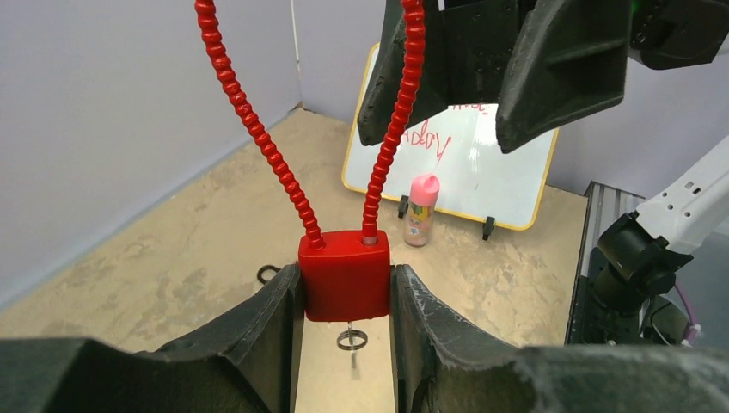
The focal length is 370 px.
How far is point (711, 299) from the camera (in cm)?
56.1
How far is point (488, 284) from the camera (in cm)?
57.0
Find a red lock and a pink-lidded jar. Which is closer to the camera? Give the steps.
Red lock: at (345, 268), depth ≈ 13.0 cm
Pink-lidded jar: at (426, 184), depth ≈ 54.2 cm
Depths: 13.0 < 54.2
Answer: red lock
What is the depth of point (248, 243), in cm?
61.5
